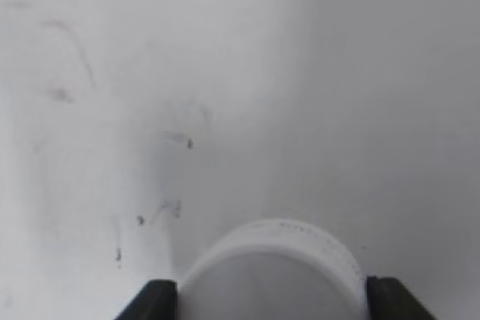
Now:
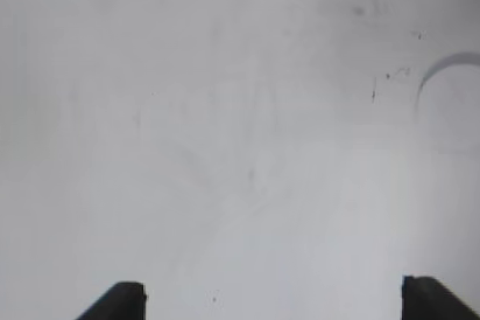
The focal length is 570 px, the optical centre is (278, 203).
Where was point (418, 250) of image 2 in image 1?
out of view
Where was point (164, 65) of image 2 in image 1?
out of view
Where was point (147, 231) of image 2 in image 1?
out of view
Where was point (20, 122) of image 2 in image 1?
out of view
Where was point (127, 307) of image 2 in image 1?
on the gripper
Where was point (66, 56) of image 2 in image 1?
out of view
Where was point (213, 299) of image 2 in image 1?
out of view
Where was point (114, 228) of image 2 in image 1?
out of view
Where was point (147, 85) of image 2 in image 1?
out of view
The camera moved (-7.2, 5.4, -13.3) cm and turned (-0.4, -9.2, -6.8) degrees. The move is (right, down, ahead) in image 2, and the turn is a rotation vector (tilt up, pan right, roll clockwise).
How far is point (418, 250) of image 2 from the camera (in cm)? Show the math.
Same point in image 1: out of view, so can't triangulate
Depth ~ 28.3 cm
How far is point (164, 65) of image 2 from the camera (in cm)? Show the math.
Same point in image 1: out of view, so can't triangulate
Depth ~ 30.0 cm
